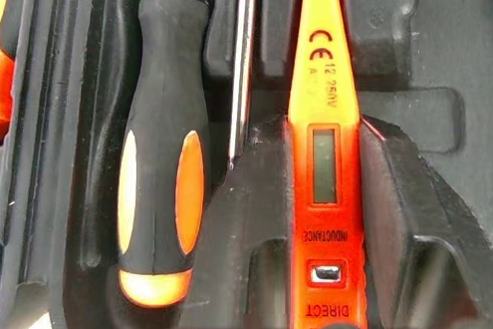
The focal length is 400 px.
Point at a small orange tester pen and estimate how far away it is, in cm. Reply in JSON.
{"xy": [323, 108], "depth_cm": 9.1}
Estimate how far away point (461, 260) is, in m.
0.056
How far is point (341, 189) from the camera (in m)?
0.087
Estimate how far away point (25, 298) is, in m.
0.101
